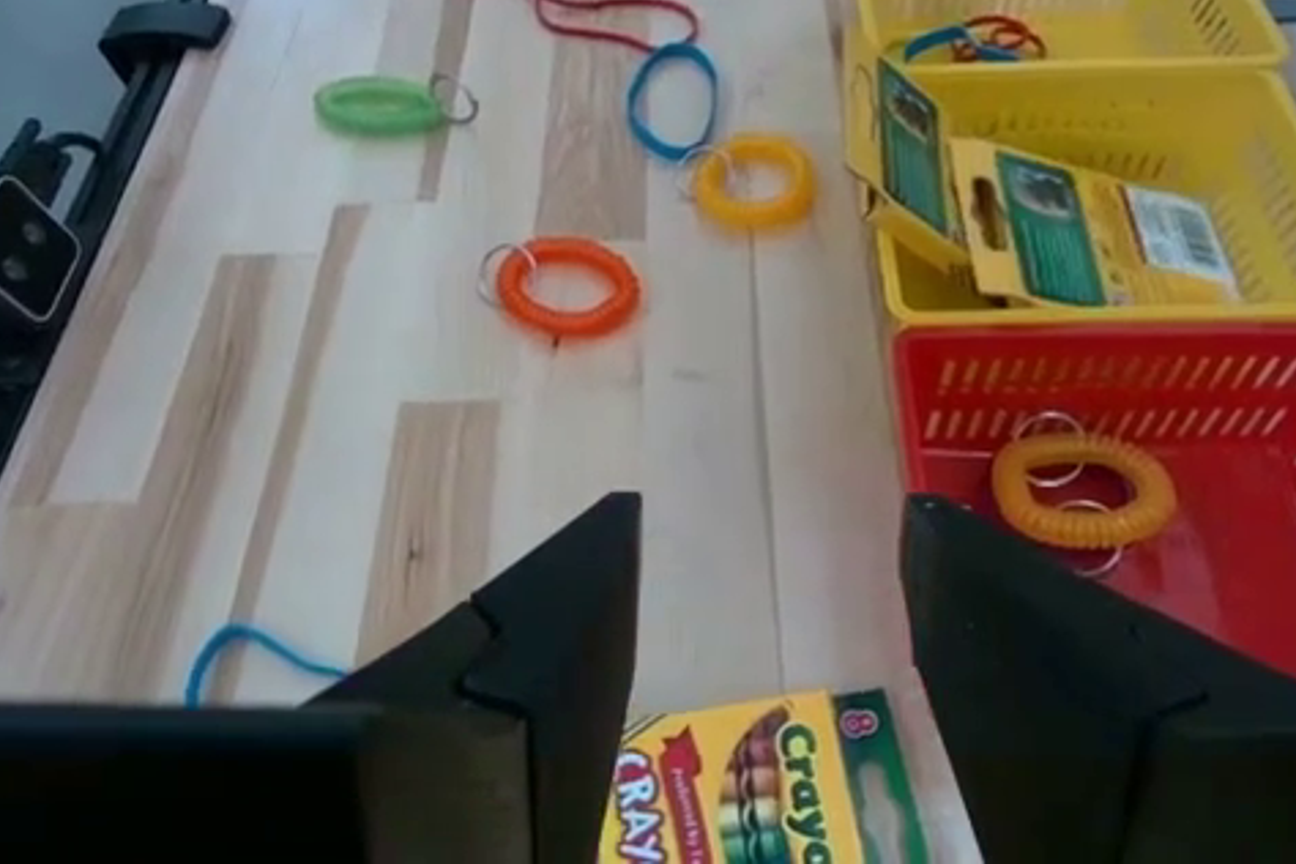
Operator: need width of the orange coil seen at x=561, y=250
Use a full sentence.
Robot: Side to side, the width of the orange coil seen at x=561, y=250 is about 54 millimeters.
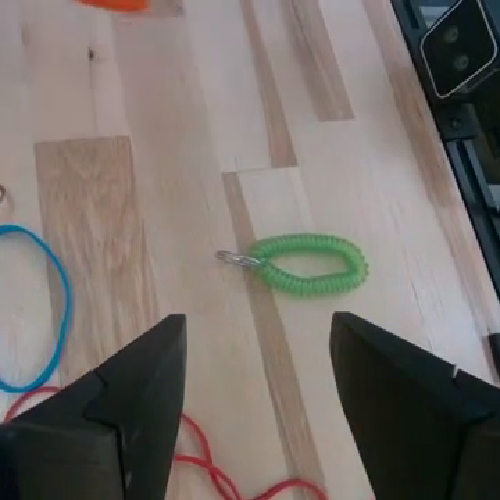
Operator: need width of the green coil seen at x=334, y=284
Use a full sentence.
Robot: Side to side, the width of the green coil seen at x=334, y=284 is about 32 millimeters.
